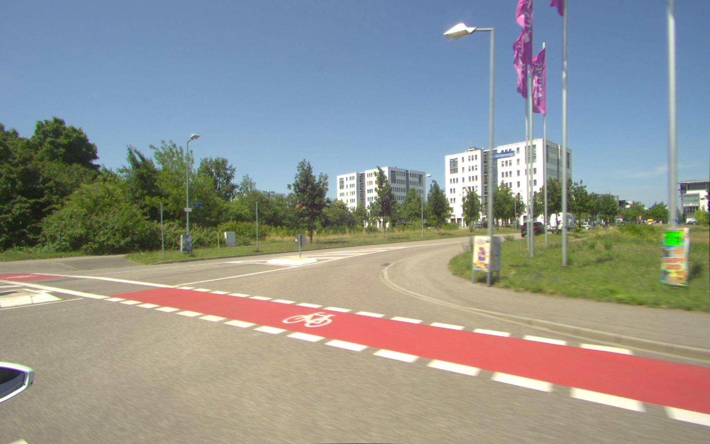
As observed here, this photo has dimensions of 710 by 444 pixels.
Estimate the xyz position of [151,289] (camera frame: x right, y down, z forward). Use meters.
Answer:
(-5.29, 1.51, 9.42)

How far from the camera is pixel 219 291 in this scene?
8907 millimetres

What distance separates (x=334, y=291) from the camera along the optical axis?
352 inches

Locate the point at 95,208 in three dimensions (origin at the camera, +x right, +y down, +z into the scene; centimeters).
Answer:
(-1846, -136, 2582)

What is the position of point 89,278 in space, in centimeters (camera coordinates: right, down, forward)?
(-877, 156, 1198)

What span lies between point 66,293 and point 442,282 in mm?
9612

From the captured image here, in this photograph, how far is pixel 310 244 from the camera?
29.7m

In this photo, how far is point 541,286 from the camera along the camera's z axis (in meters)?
8.23

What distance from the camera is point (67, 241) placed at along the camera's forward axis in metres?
23.0

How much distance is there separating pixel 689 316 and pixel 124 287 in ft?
40.2

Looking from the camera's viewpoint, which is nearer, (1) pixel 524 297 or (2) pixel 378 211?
(1) pixel 524 297

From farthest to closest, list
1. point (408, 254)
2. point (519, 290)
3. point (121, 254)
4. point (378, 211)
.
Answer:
point (378, 211) → point (121, 254) → point (408, 254) → point (519, 290)

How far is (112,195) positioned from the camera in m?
27.3

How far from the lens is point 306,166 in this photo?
2974cm

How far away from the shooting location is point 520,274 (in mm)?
10828

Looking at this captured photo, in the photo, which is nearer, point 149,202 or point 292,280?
point 292,280

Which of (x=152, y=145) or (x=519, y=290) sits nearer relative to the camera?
(x=519, y=290)

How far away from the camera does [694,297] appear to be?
6.75 meters

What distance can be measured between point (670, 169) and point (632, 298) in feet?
10.9

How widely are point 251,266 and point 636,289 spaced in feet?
40.6

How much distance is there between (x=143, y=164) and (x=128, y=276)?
846 inches

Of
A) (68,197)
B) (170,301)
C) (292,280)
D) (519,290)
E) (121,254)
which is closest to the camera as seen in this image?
(170,301)

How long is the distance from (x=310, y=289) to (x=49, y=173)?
91.3 ft
